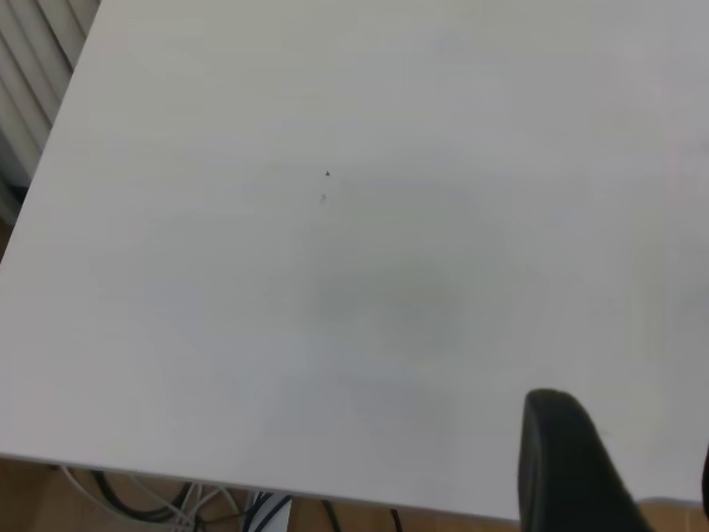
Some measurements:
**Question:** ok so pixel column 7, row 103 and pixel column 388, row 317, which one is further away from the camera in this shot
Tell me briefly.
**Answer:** Pixel column 7, row 103 is farther.

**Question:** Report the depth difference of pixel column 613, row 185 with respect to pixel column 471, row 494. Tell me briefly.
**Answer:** It's 102 mm deeper.

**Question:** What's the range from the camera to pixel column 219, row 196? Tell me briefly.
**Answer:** Roughly 549 mm from the viewpoint.

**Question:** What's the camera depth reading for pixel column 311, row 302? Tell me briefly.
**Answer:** It's roughly 506 mm from the lens.

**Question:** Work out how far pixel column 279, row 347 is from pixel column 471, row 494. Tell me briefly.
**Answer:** 154 mm or so.

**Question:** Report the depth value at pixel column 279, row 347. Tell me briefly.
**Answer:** Looks like 491 mm.

